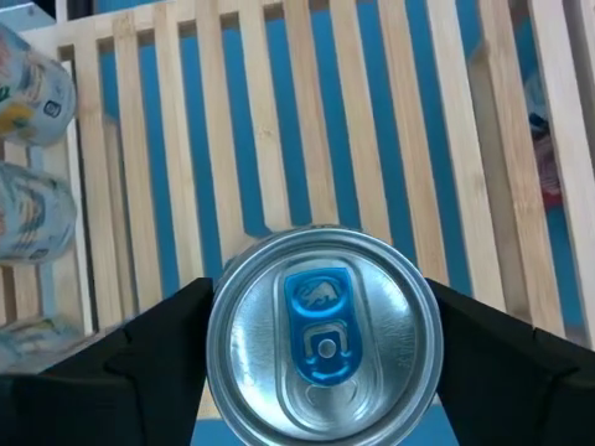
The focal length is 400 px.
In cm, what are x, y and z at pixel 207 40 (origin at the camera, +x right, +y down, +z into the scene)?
(-5.4, -10.9, 23.6)

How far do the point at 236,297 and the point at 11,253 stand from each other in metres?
0.164

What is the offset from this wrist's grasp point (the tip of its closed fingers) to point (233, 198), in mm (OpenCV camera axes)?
(-42, -34, 122)

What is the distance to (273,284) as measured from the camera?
9.3 centimetres

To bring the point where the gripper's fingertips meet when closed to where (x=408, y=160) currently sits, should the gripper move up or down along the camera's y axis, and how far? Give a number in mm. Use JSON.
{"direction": "up", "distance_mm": 57}

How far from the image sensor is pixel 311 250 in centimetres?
9.3

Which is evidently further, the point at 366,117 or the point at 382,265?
the point at 366,117

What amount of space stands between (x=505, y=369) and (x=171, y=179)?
20.1 centimetres

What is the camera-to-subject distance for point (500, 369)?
0.072 m

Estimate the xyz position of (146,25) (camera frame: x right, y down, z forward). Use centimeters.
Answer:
(-9.1, -11.9, 23.7)

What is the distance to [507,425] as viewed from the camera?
0.071 metres

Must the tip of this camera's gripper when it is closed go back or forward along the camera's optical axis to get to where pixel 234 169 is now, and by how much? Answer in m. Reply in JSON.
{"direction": "forward", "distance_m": 0.122}

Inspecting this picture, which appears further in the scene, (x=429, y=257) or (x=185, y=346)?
(x=429, y=257)

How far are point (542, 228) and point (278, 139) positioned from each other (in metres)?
0.156

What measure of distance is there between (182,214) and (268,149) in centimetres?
6.3

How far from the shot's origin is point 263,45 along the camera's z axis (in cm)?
23.7

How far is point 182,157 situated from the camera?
0.758 feet

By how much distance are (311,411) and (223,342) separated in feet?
0.080

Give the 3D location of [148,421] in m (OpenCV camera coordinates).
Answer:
(-0.024, 0.032, 0.063)

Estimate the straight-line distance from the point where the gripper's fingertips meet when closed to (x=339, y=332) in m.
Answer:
0.020

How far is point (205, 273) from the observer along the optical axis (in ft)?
0.766

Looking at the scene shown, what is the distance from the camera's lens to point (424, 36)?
0.256 metres

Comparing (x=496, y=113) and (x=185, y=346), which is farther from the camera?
(x=496, y=113)

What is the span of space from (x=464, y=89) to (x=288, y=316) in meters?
0.206

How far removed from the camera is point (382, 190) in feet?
0.768
